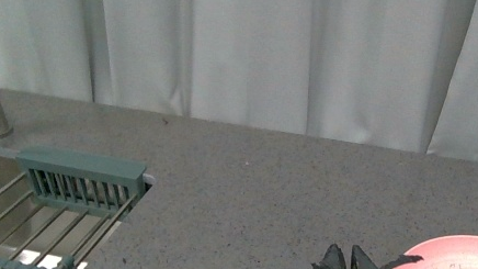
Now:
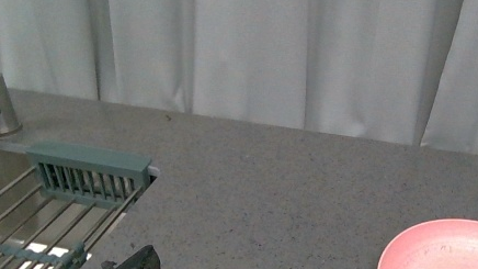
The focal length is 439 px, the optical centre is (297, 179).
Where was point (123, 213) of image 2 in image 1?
[118, 221]
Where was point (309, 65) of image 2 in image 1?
[312, 68]
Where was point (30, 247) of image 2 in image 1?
[20, 256]
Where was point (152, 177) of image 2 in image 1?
[148, 185]
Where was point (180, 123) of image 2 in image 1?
[177, 127]
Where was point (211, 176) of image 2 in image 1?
[208, 184]
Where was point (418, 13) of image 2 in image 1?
[427, 16]
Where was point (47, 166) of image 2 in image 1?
[38, 172]
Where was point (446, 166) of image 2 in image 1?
[454, 175]
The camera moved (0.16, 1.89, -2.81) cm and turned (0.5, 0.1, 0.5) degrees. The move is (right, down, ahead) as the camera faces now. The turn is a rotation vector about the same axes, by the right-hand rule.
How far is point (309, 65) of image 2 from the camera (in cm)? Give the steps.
In image 1: (312, 68)
Lens distortion: small
With the camera's turn undone = (312, 68) rotated by (-0.5, -0.1, -0.5) degrees = (310, 72)
Parallax in y = 72 - 65 = 7 px, too small to triangulate
Estimated depth: about 71.2 cm
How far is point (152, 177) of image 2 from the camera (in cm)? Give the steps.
In image 1: (148, 185)
Lens distortion: small
With the camera's turn undone = (148, 185) rotated by (-0.5, -0.1, -0.5) degrees = (147, 190)
Parallax in y = 190 - 177 = 13 px
Pixels from centre = 190 - 179 = 11 px
Depth = (focal length * move down - pixels from centre * move ahead) / parallax = (439 * 1.89 - 11 * (-2.81)) / 13 = (829.71 - (-30.91)) / 13 = 860.62 / 13 = 66.2 cm
